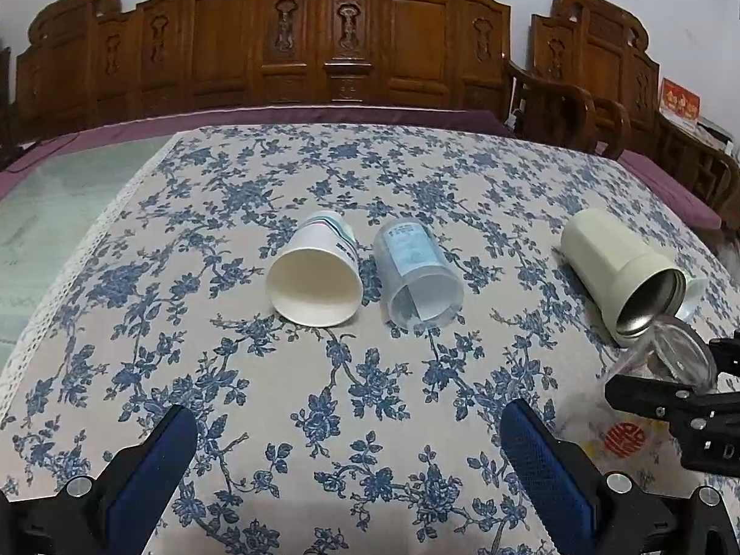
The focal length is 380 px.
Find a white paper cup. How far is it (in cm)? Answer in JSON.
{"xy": [315, 285], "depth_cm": 27.4}
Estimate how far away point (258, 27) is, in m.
1.039
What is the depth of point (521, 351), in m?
0.280
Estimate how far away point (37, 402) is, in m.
0.213
